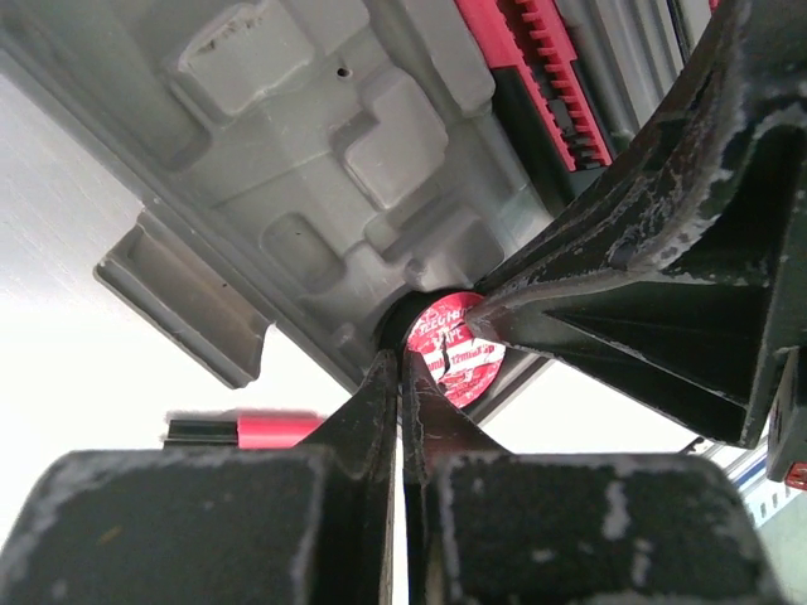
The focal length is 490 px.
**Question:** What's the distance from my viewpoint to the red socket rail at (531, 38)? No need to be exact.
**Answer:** 131 mm

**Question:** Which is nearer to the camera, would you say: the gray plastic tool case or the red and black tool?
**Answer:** The gray plastic tool case

